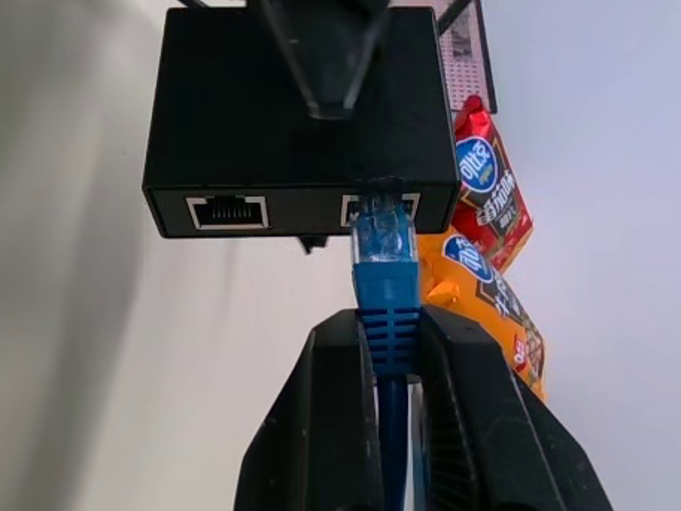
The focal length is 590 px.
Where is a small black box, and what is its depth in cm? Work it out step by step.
Location: (239, 166)
Endpoints: (153, 123), (449, 118)
Size in the image = sqrt((449 - 153)^2 + (123 - 118)^2) = 296 px
Physical size ≈ 5.6 cm
Depth = focal length * physical size / size in the image = 590 * 5.6 / 296 = 11.2 cm
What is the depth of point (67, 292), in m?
0.17
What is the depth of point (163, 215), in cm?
11.2
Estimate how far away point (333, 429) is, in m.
0.07
